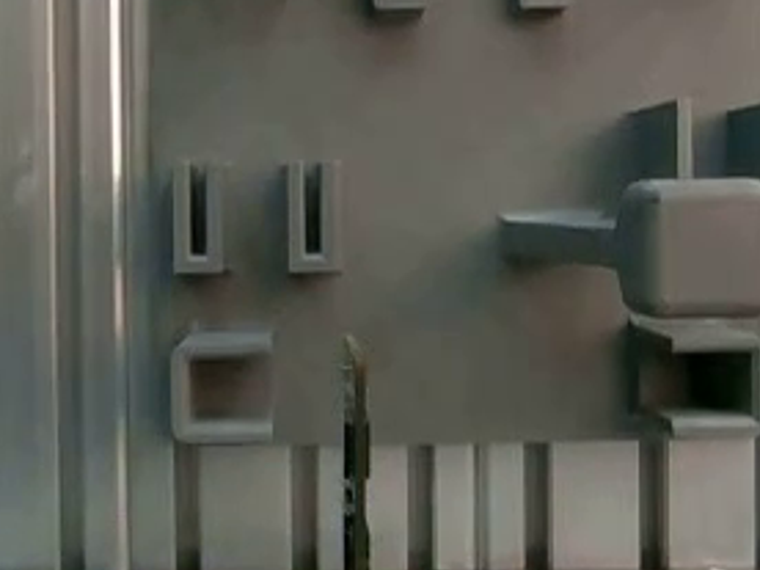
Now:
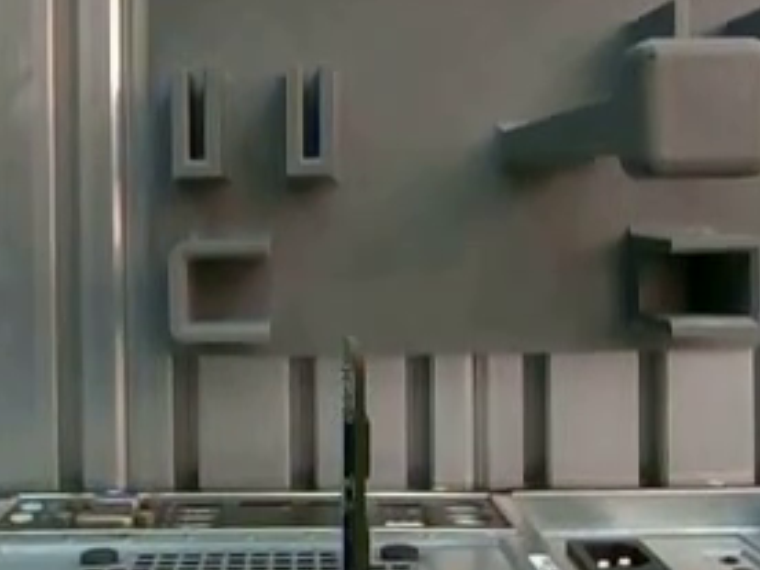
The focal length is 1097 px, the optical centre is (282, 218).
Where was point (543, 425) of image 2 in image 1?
[545, 511]
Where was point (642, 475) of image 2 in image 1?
[644, 561]
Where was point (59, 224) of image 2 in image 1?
[60, 311]
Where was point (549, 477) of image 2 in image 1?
[550, 564]
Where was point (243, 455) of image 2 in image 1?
[245, 542]
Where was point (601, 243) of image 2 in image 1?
[602, 332]
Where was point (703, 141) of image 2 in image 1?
[704, 285]
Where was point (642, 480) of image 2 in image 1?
[644, 567]
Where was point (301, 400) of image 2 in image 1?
[303, 486]
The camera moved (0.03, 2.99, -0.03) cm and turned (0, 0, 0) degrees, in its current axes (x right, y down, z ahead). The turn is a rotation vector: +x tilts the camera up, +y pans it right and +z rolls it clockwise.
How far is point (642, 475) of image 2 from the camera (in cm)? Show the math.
Match in image 1: (644, 561)
Lens distortion: small
Without the rotation = (644, 561) rotated by (0, 0, 0) degrees = (644, 561)
Parallax in y = 561 - 475 = 86 px
Pixels from centre = 561 - 218 = 343 px
Depth = (focal length * move down - pixels from centre * move ahead) / parallax = (1097 * 2.99 - 343 * (-0.03)) / 86 = (3280.03 - (-10.29)) / 86 = 3290.32 / 86 = 38.3 cm
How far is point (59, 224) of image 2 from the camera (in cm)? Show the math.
Match in image 1: (60, 311)
Lens distortion: small
Without the rotation = (60, 311) rotated by (0, 0, 0) degrees = (60, 311)
Parallax in y = 311 - 224 = 87 px
Pixels from centre = 311 - 218 = 93 px
Depth = (focal length * move down - pixels from centre * move ahead) / parallax = (1097 * 2.99 - 93 * (-0.03)) / 87 = (3280.03 - (-2.79)) / 87 = 3282.82 / 87 = 37.7 cm
